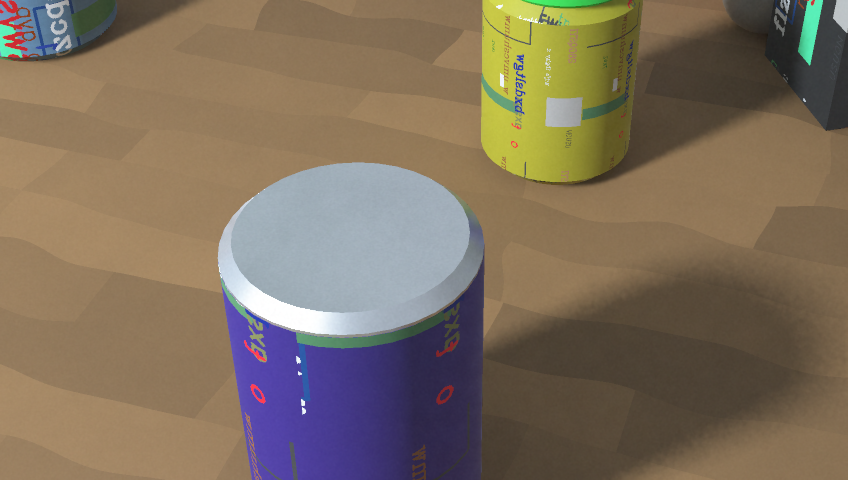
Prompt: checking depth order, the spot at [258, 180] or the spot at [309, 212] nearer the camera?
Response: the spot at [309, 212]

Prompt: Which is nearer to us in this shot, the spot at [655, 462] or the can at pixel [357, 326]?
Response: the can at pixel [357, 326]

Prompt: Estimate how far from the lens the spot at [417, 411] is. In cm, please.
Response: 35.3 cm

